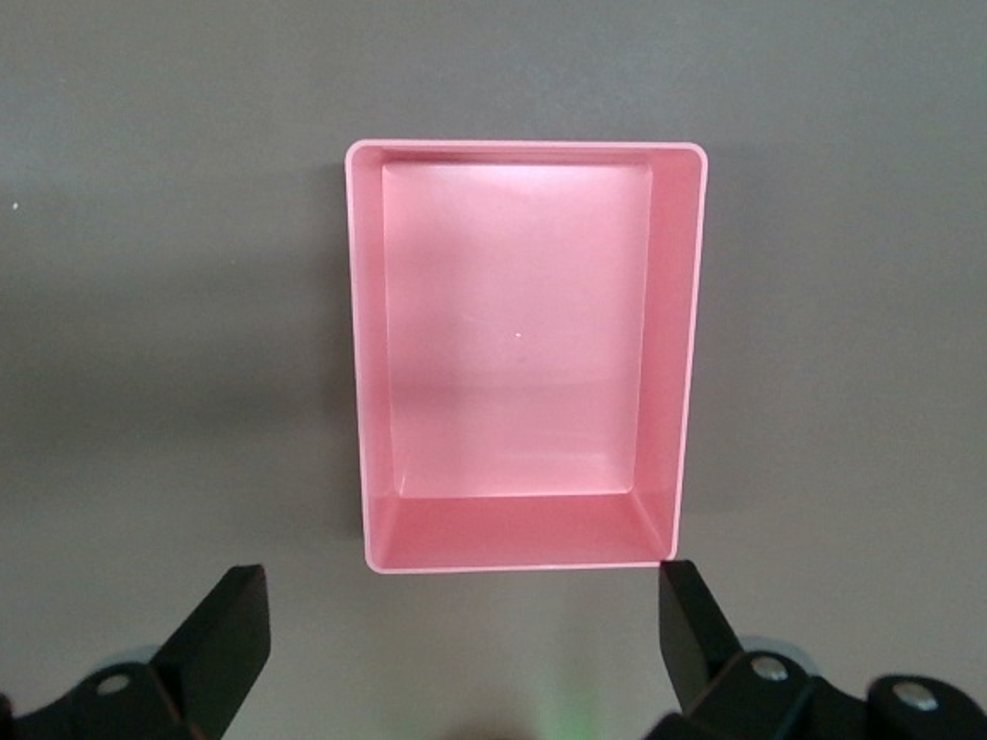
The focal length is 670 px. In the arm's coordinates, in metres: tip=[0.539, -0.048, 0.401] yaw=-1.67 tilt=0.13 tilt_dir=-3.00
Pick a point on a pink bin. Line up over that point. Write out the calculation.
Pink bin: pixel (525, 273)
Going straight down, the gripper lands at: (475, 289)
Gap right in the image ≈ 0.042 m
Gap up in the image ≈ 0.013 m
Image right, in the arm's axes = (cos(yaw), sin(yaw)) = (cos(-1.67), sin(-1.67)) = (-0.099, -0.995)
Image up, in the arm's axes = (-sin(yaw), cos(yaw)) = (0.995, -0.099)
Move = gap right × image right + gap up × image up = 0.042 × (-0.099, -0.995) + 0.013 × (0.995, -0.099) = (0.009, -0.043) m
New position = tip + move = (0.539, -0.048) + (0.009, -0.043) = (0.548, -0.091) m
Length of the move = √(0.009² + (-0.043)²) = 0.044 m
Already lined up (within 0.02 m)? 0.044 ≥ 0.02, so no
